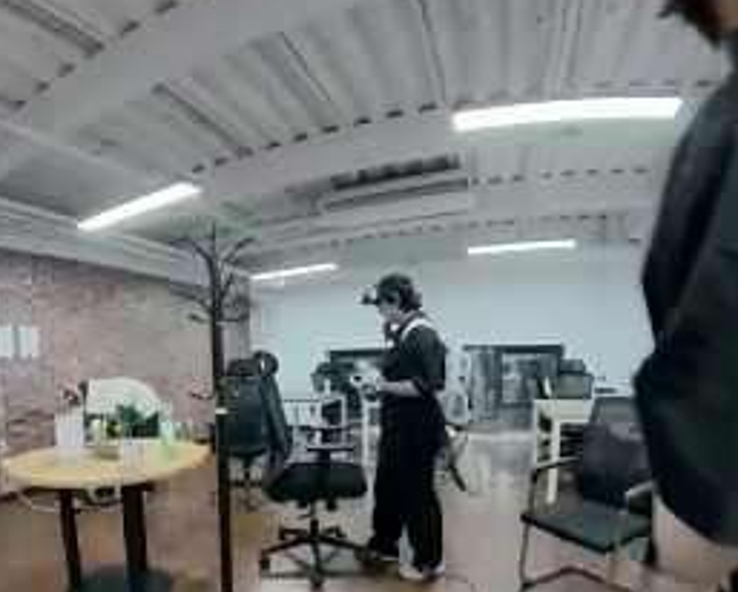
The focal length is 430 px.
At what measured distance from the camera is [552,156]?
14.358 feet

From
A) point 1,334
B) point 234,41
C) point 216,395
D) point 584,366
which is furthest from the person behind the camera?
point 584,366

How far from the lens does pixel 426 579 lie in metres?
2.085

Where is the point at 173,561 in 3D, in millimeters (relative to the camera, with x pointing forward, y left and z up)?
(2008, 1055, -1533)

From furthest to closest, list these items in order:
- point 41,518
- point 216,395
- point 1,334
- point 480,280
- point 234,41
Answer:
point 480,280, point 1,334, point 41,518, point 234,41, point 216,395

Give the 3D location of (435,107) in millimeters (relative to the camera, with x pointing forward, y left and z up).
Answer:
(3464, -542, 1415)

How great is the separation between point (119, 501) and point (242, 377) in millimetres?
1576

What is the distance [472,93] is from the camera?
3292 millimetres

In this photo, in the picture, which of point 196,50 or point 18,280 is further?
point 18,280

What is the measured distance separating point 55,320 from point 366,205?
10.671 feet

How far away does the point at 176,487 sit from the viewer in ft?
11.342

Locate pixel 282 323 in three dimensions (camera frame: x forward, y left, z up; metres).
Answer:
(6.170, 1.198, -0.365)

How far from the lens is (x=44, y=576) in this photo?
155.6 centimetres

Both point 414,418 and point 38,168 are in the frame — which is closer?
point 414,418

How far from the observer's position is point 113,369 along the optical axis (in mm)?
4155

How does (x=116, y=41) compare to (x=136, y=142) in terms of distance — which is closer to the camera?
(x=116, y=41)

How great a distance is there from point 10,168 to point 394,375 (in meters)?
2.924

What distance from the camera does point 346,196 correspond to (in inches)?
174.22

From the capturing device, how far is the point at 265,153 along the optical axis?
145.70 inches

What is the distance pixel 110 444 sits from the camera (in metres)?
1.666

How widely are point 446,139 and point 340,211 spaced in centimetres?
140.8

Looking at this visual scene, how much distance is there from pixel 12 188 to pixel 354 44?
3.123 meters

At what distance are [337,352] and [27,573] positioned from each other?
4.810 meters
